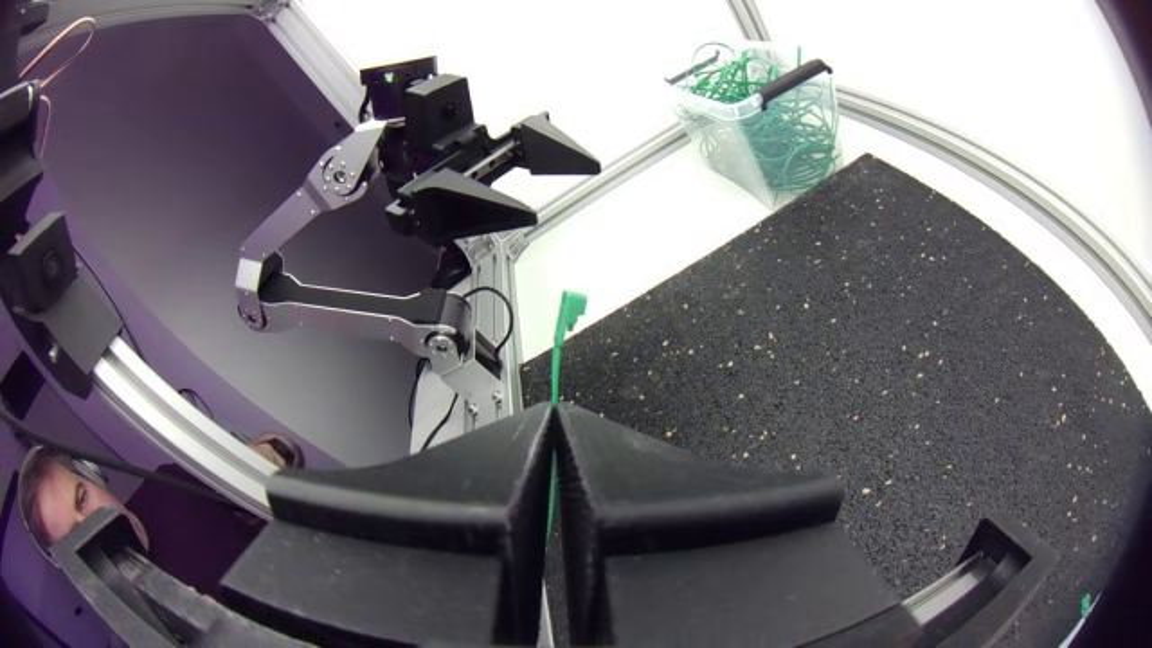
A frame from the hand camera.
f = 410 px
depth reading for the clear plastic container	39.7 centimetres
